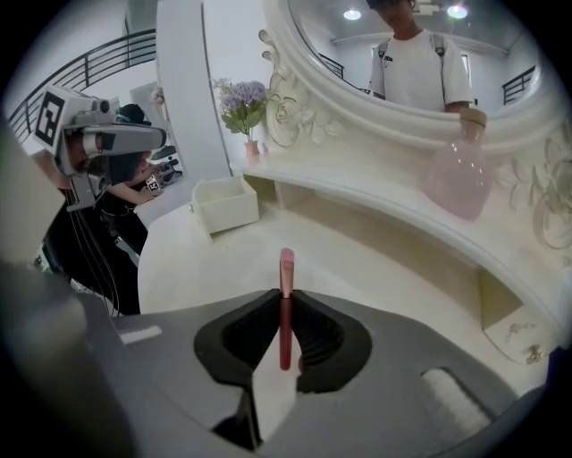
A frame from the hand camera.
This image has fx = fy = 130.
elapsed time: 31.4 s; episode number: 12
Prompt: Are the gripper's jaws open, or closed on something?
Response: Closed on a thin pinkish brush-like item

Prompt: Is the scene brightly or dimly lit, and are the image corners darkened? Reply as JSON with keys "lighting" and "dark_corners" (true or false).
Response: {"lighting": "bright", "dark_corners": true}

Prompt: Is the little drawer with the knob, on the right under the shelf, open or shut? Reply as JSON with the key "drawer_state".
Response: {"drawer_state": "shut"}

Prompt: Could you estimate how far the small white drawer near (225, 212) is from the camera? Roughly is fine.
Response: Approx. 226 millimeters

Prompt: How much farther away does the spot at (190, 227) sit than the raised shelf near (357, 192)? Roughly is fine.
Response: Approx. 148 millimeters

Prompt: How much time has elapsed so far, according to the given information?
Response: 31.4 s

